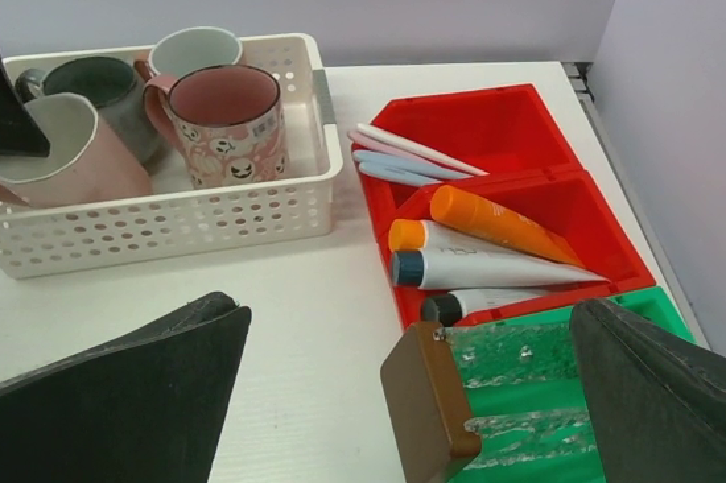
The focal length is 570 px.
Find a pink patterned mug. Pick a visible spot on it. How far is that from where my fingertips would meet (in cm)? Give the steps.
Where the fingertips would meet: pixel (407, 305), depth ≈ 14.9 cm
Pink patterned mug: pixel (213, 108), depth ≈ 44.0 cm
Forward = object depth - fingertip depth = 44.0 - 14.9 = 29.1 cm
Right of the fingertips ≈ -15.5 cm
Down from the fingertips ≈ -11.6 cm
Straight-line distance = √(forward² + right² + down²) = √(29.1² + (-15.5)² + (-11.6)²) = 35.0 cm
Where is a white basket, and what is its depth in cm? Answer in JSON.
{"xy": [181, 221], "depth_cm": 45.3}
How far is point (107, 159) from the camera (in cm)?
42.6
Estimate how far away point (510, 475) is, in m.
0.368
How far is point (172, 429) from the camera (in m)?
0.105
